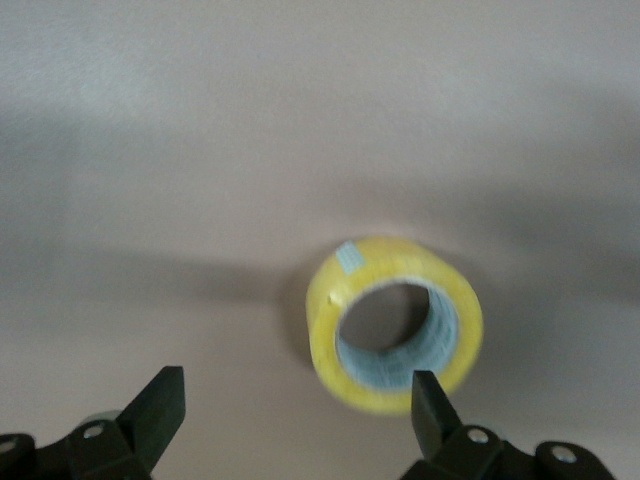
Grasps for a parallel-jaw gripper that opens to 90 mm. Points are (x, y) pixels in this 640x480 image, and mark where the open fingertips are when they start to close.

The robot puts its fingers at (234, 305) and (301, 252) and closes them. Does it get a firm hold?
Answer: No

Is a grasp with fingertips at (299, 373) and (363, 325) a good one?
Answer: Yes

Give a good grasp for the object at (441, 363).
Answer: [[416, 300], [470, 268]]

